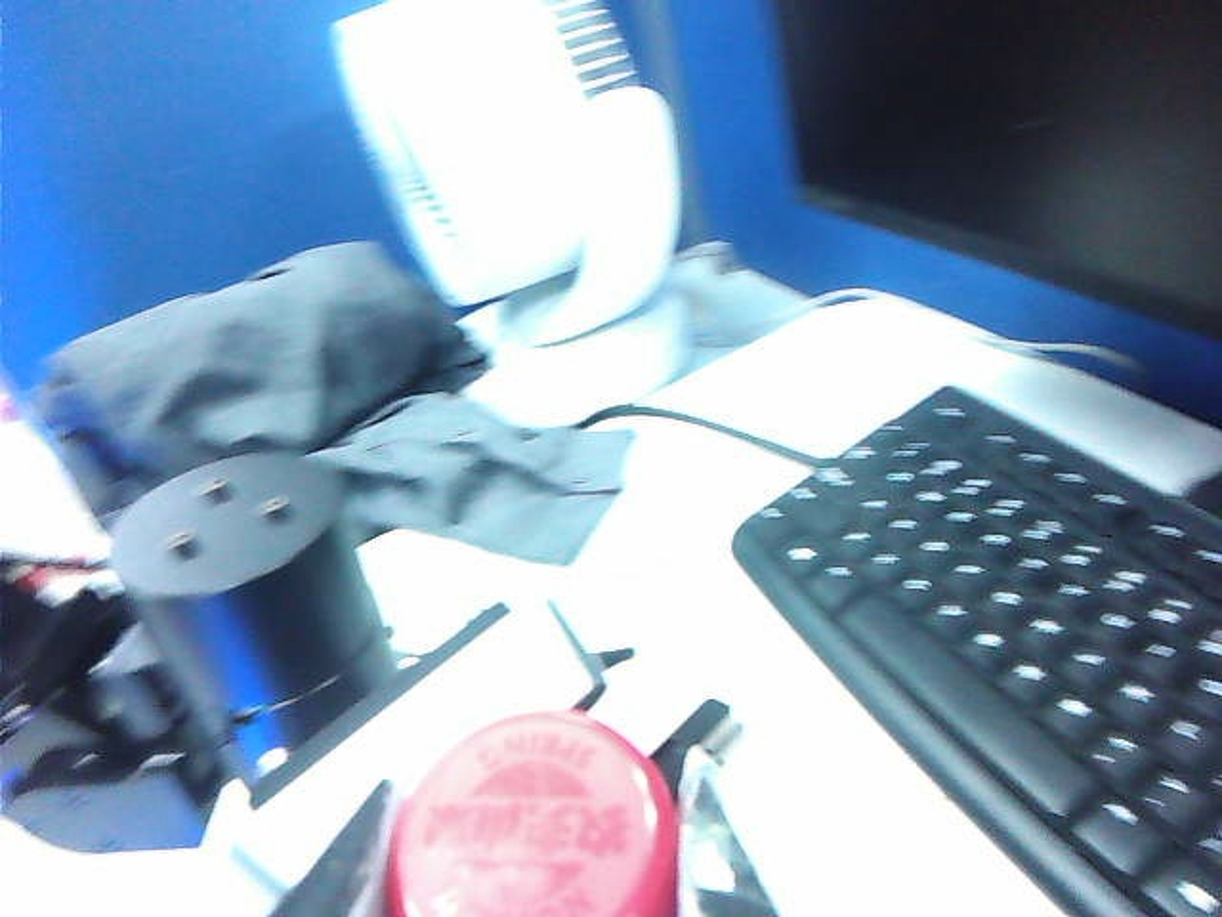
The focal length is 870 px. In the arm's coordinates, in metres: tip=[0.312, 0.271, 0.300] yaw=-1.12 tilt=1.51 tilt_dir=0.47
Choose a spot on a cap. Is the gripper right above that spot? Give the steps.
Cap: pixel (531, 837)
Where the gripper would land: (540, 793)
Gap right in the picture ≈ 0.001 m
Gap up in the picture ≈ -0.006 m
Picture right, in the arm's axes = (cos(yaw), sin(yaw)) = (cos(-1.12), sin(-1.12)) = (0.436, -0.900)
Picture up, in the arm's axes = (-sin(yaw), cos(yaw)) = (0.900, 0.436)
Move = gap right × picture right + gap up × picture up = 0.001 × (0.436, -0.900) + (-0.006) × (0.900, 0.436) = (-0.005, -0.004) m
Goal = tip + move = (0.312, 0.271) + (-0.005, -0.004) = (0.307, 0.267) m
Length of the move = √((-0.005)² + (-0.004)²) = 0.006 m
Lined up (within 0.02 m)? 0.006 < 0.02, so yes
